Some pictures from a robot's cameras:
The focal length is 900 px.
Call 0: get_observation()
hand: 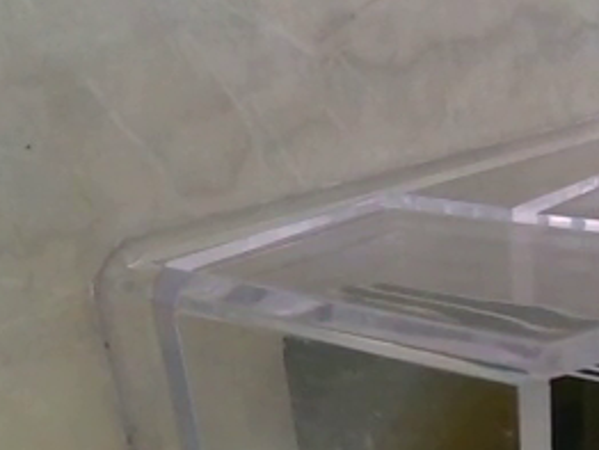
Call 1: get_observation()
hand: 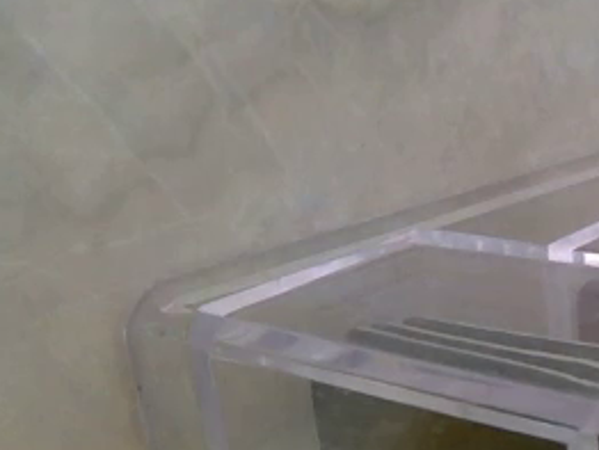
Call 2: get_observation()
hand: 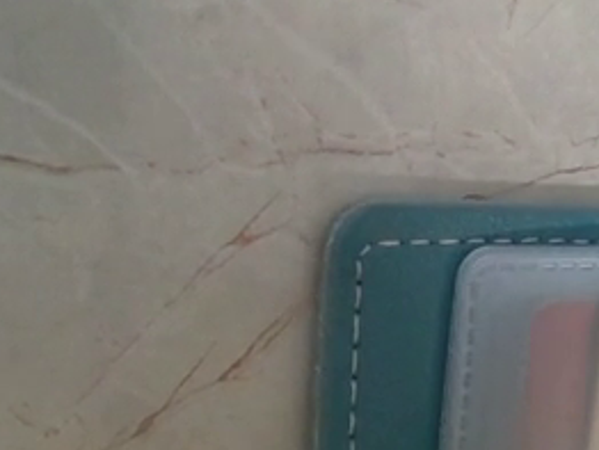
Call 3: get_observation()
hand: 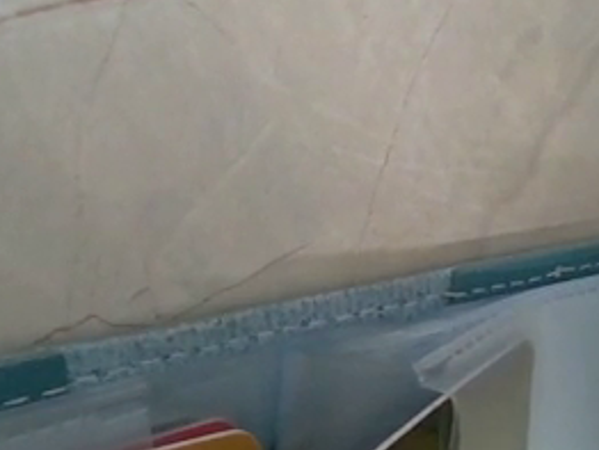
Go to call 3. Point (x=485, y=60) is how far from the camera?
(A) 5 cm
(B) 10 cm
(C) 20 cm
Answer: B
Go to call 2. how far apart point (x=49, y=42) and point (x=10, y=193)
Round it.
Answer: 1 cm
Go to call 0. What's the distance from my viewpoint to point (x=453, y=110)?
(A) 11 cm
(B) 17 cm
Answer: A
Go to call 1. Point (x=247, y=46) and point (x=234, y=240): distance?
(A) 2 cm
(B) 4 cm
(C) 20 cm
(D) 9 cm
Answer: A
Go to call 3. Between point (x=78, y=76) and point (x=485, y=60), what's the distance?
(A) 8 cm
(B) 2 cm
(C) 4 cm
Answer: C
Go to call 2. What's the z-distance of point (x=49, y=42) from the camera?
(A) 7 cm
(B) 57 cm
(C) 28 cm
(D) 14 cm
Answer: A
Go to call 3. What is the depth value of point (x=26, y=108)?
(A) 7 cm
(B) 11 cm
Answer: A
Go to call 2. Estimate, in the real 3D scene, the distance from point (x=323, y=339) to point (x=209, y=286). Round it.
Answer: 1 cm
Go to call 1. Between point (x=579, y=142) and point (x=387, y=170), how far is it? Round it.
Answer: 3 cm
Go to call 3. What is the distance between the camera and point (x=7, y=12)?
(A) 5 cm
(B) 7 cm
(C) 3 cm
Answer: B
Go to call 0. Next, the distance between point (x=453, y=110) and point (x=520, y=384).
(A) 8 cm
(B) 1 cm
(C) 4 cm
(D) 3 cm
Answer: C
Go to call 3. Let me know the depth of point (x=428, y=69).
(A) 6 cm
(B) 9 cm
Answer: B
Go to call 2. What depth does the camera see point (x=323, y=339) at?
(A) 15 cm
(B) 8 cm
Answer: B
